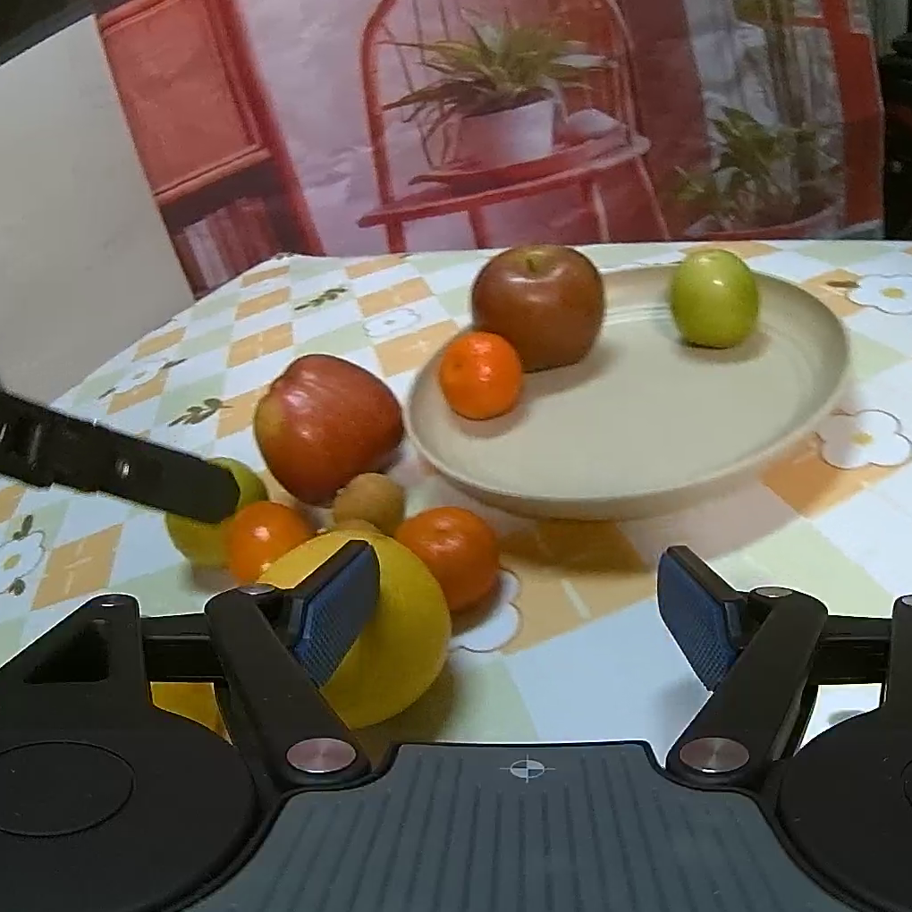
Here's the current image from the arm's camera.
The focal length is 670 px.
### Quick one: is the red apple at [328, 426] under 0.08 meters wide?
yes

### Depth estimate for the yellow lemon at [393, 663], please. Give it in metres. Leave out the unit.
0.141

### Can you tell how far the beige plate is from the camera? Give it in metres. Leave out the unit.
0.276

### The green fruit at [711, 289] to the beige plate at [651, 426], how far? Give it in metres. Leave out the unit.
0.074

### How far into the scene is the red apple at [328, 426], counting from the camera? Give it in metres. Leave out the unit.
0.255

